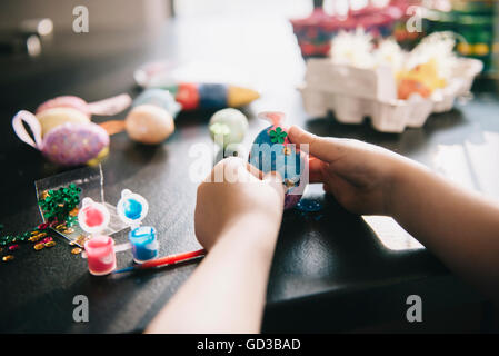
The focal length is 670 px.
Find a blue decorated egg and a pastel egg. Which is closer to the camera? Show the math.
Blue decorated egg: at (279, 157), depth ≈ 46.2 cm
Pastel egg: at (75, 142), depth ≈ 54.5 cm
Compare the depths: 46.2 < 54.5
Answer: blue decorated egg
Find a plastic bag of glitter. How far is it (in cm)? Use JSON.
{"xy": [87, 190], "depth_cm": 50.8}
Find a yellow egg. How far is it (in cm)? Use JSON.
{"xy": [60, 118], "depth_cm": 57.3}
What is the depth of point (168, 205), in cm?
49.8
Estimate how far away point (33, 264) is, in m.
0.44
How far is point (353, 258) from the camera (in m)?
0.43
